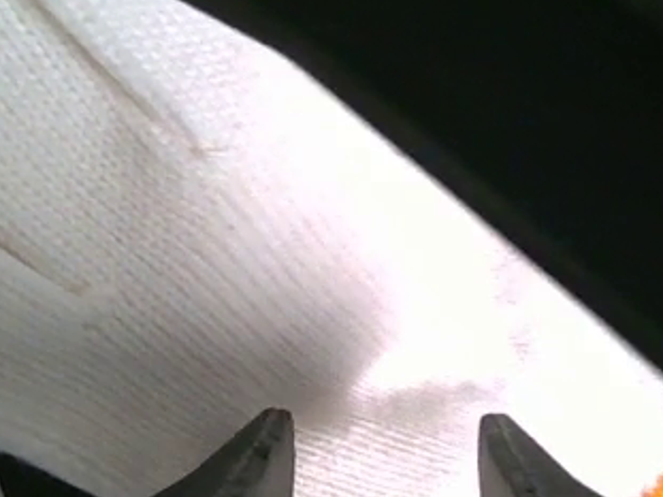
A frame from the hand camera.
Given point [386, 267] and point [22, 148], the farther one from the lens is point [386, 267].
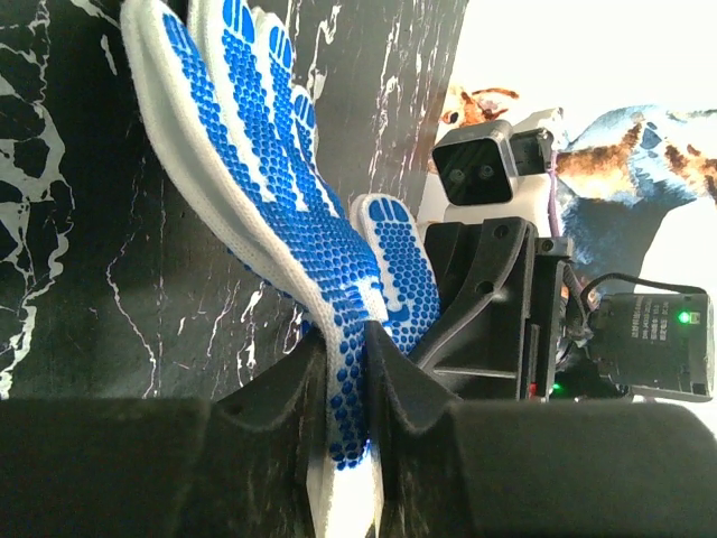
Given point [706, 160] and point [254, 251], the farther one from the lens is point [706, 160].
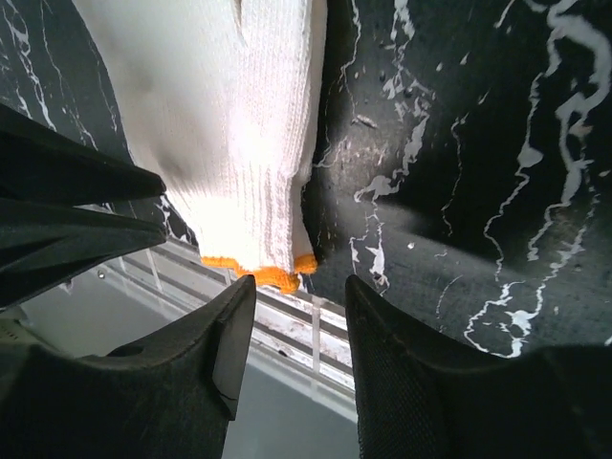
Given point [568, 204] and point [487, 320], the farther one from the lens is point [487, 320].
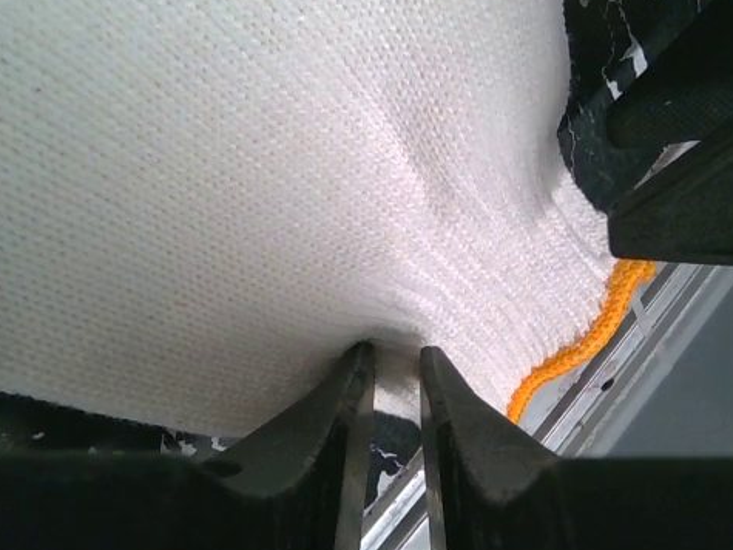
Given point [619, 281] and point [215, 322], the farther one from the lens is point [619, 281].
